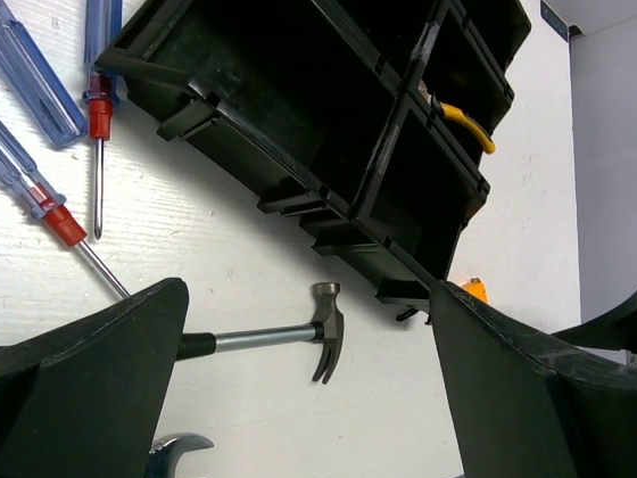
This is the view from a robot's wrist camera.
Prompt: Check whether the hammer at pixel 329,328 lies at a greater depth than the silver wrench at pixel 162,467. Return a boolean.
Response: True

